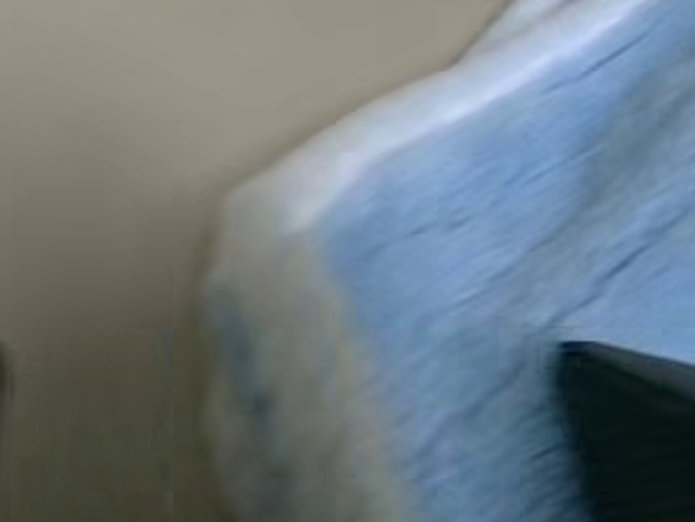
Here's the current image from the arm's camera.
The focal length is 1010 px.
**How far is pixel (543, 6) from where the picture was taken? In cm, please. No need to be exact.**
~14cm.

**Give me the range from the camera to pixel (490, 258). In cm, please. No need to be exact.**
~11cm.

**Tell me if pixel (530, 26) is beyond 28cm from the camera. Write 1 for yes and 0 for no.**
0

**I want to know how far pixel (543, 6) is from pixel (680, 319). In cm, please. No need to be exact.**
~5cm.

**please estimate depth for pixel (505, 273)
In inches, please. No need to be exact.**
~4in.

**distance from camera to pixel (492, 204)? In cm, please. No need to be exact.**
~11cm.

